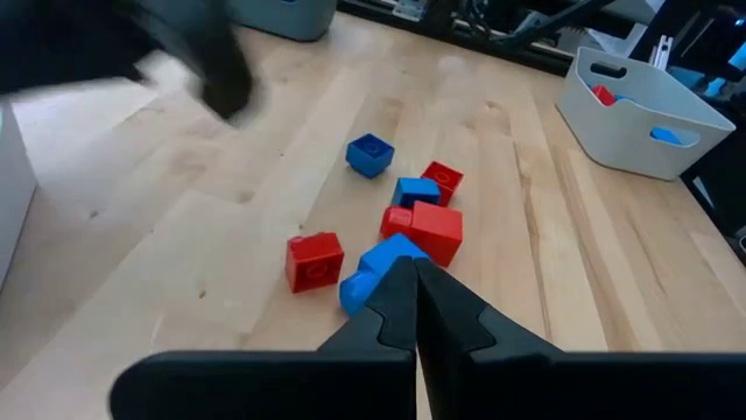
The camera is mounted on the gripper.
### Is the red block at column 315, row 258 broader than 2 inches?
no

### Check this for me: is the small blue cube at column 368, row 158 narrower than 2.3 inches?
yes

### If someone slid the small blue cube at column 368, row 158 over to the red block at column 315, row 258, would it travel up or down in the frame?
down

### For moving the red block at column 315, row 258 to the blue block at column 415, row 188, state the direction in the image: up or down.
up

